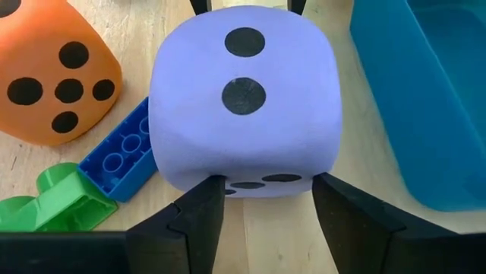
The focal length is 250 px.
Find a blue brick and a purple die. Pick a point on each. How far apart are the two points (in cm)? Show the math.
Blue brick: pixel (122, 155), depth ≈ 15.6 cm
Purple die: pixel (243, 100), depth ≈ 9.4 cm
Difference across the image ≈ 8.1 cm
Depth difference = 15.6 - 9.4 = 6.2 cm
Straight-line distance = √(difference across the image² + depth difference²) = √(8.1² + 6.2²) = 10.2 cm
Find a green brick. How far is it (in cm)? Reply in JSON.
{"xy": [61, 201], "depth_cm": 13.4}
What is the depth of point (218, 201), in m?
0.087
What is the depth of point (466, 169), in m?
0.103
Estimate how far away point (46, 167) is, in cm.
18.1
